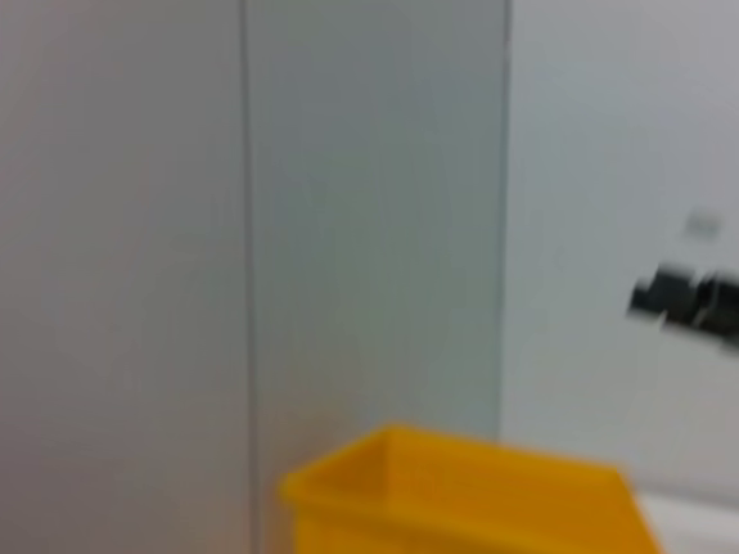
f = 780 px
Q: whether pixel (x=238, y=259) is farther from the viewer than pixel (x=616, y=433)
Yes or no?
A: No.
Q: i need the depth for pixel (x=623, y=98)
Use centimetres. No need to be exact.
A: Approximately 81 cm.
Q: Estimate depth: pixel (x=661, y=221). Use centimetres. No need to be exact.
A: Approximately 80 cm.
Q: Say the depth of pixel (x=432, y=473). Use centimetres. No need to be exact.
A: Approximately 60 cm.
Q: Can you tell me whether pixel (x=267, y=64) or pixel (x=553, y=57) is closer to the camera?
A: Pixel (x=267, y=64).
